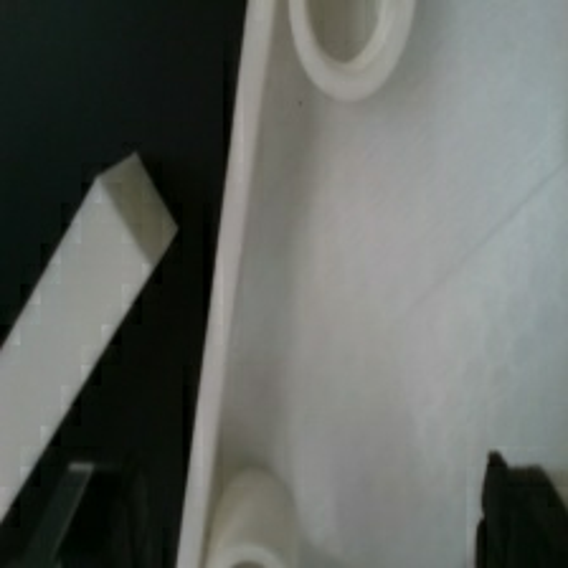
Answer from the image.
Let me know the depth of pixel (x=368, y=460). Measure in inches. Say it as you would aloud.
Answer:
six inches
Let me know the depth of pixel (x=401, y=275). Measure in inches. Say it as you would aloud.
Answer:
six inches
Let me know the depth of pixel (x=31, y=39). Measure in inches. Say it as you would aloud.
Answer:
five inches
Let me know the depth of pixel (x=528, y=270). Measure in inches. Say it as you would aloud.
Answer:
six inches
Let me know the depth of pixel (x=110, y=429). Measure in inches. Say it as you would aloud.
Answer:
six inches
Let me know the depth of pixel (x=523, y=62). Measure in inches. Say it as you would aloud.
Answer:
five inches
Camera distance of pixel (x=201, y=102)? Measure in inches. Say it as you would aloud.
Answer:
five inches
